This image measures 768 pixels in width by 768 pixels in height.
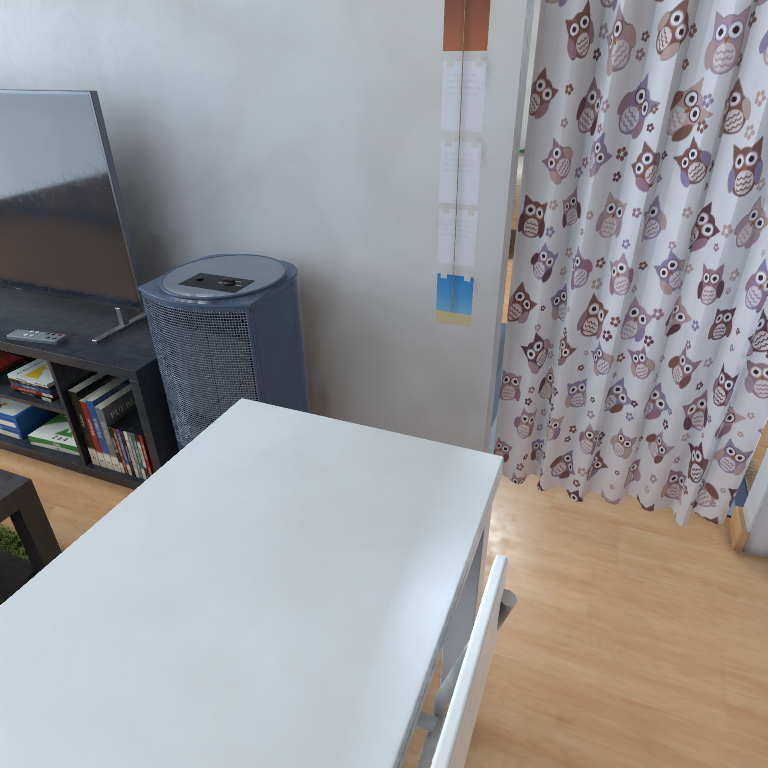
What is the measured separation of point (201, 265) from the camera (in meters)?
1.640

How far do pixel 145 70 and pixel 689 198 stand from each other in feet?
4.976

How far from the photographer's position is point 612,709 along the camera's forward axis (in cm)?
126.7

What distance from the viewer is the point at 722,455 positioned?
1.648 m

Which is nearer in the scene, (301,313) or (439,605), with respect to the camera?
(439,605)

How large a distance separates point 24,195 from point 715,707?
2310mm

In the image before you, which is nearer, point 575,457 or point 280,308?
point 280,308

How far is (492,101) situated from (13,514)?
146.1 cm

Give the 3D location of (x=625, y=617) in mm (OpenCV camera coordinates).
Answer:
(626, 605, 1471)

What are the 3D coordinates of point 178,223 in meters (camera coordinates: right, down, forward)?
(-0.674, -0.526, 1.863)

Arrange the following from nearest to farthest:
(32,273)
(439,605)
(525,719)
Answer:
(439,605) < (525,719) < (32,273)

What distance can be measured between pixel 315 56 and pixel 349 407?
3.454ft

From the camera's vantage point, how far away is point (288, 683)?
56.4 centimetres

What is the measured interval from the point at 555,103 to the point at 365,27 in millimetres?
492

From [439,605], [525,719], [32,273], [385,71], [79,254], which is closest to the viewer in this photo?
[439,605]

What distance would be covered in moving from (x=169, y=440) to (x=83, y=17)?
4.144ft

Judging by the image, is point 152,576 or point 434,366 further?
point 434,366

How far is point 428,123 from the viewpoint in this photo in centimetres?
142.1

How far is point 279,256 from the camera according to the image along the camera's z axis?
1.776 metres

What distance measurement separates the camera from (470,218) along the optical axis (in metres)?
1.494

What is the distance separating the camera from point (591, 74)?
1.334 m

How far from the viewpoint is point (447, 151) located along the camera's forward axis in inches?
56.49

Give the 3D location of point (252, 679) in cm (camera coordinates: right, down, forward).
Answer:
(-13.2, 29.6, 56.8)
